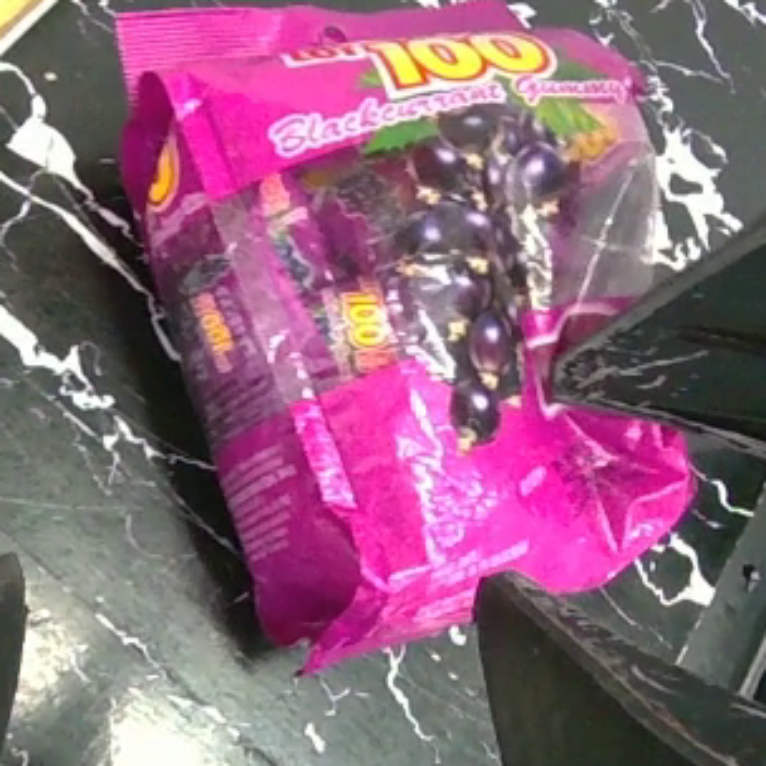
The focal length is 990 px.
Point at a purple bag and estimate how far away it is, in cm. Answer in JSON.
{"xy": [396, 202], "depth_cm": 22.2}
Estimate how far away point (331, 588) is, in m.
0.220
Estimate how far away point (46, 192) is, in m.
0.272
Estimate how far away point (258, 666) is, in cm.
26.6
